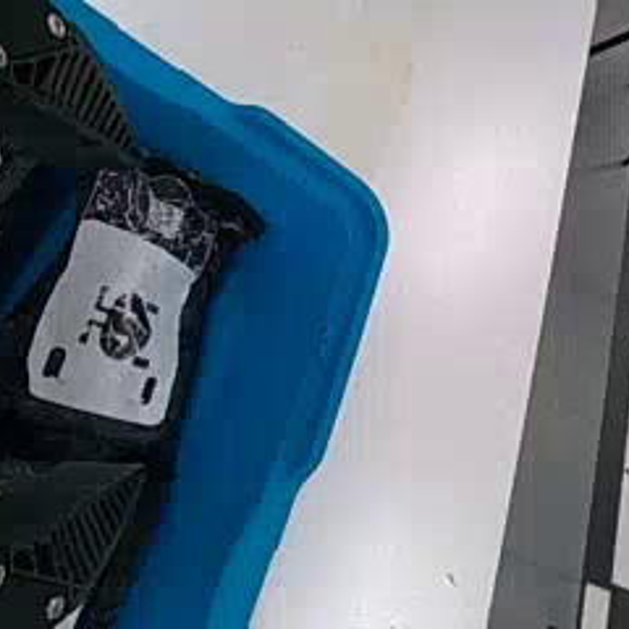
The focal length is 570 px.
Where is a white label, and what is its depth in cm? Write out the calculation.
Pixel: (103, 352)
Endpoints: (90, 409), (137, 237)
Span in the image = sqrt((137 - 90)^2 + (409 - 237)^2) = 178 px
True span ≈ 6.5 cm
Distance from the camera = focal length * true span / span in the image = 570 * 6.5 / 178 = 20.8 cm
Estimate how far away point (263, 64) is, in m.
0.322
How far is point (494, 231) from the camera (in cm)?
39.7
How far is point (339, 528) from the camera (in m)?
0.291
